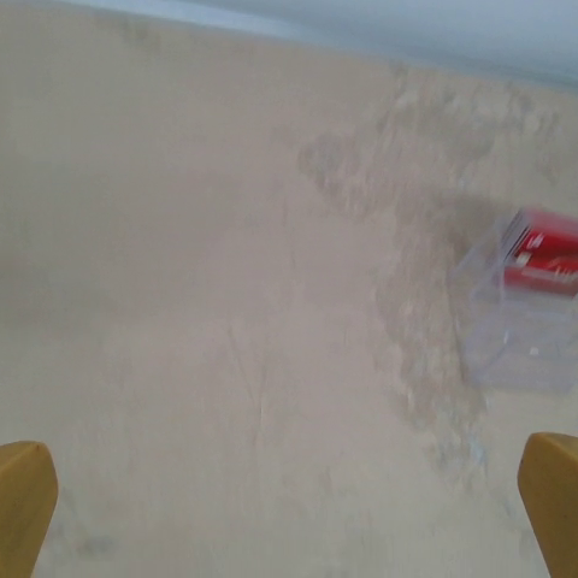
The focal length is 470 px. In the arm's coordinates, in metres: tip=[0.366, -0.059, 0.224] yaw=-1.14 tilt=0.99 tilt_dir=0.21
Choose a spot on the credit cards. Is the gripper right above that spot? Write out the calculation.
Credit cards: pixel (554, 251)
Where the gripper would land: (164, 508)
Offset right in the image ≈ 0.266 m
Offset up in the image ≈ 0.183 m
Image right, in the arm's axes = (cos(yaw), sin(yaw)) = (cos(-1.14), sin(-1.14)) = (0.418, -0.909)
Image up, in the arm's axes = (-sin(yaw), cos(yaw)) = (0.909, 0.418)
Move = offset right × image right + offset up × image up = 0.266 × (0.418, -0.909) + 0.183 × (0.909, 0.418) = (0.278, -0.165) m
New position = tip + move = (0.366, -0.059) + (0.278, -0.165) = (0.644, -0.224) m
Length of the move = √(0.278² + (-0.165)²) = 0.323 m
Lined up (within 0.02 m)? 0.323 ≥ 0.02, so no
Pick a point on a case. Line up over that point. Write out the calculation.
Case: pixel (530, 331)
Where the gripper would land: (164, 508)
Offset right in the image ≈ 0.301 m
Offset up in the image ≈ 0.149 m
Image right, in the arm's axes = (cos(yaw), sin(yaw)) = (cos(-1.14), sin(-1.14)) = (0.418, -0.909)
Image up, in the arm's axes = (-sin(yaw), cos(yaw)) = (0.909, 0.418)
Move = offset right × image right + offset up × image up = 0.301 × (0.418, -0.909) + 0.149 × (0.909, 0.418) = (0.261, -0.211) m
New position = tip + move = (0.366, -0.059) + (0.261, -0.211) = (0.627, -0.270) m
Length of the move = √(0.261² + (-0.211)²) = 0.336 m
Lined up already (within 0.02 m)? 0.336 ≥ 0.02, so no
